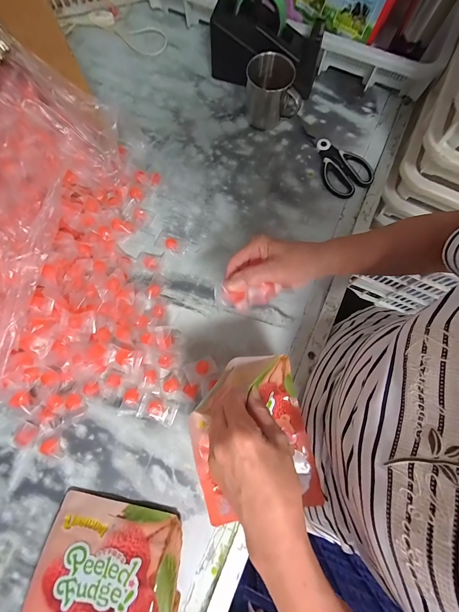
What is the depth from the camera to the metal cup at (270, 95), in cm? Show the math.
Edges: (270, 51), (270, 129)
Physical size across the view ≈ 14.4 cm
Size in pixels = 129 − 51 = 78 px
Focal length ≈ 270 px
Depth = focal length × physical size / size in pixels = 270 × 14.4 / 78 = 49.8 cm
